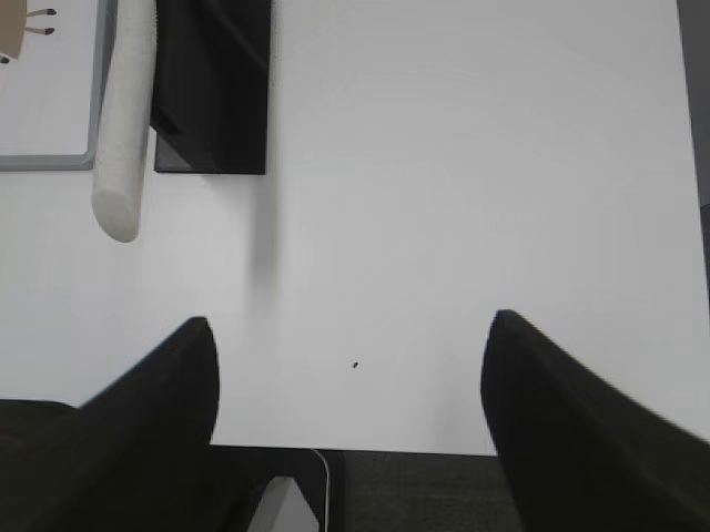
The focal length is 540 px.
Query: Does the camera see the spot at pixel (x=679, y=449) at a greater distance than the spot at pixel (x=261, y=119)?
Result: No.
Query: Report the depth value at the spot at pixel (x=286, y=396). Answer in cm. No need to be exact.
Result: Around 36cm.
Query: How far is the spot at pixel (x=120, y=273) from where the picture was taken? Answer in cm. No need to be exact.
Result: Around 38cm.
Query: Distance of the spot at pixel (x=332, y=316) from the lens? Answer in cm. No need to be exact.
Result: Around 37cm.
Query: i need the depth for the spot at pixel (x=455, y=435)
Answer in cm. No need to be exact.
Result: Around 35cm.
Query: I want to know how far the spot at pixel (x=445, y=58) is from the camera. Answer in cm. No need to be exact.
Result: Around 40cm.
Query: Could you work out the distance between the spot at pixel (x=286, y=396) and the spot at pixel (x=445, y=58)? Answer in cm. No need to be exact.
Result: Around 26cm.
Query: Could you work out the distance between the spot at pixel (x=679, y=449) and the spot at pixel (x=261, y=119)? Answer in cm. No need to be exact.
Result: Around 36cm.
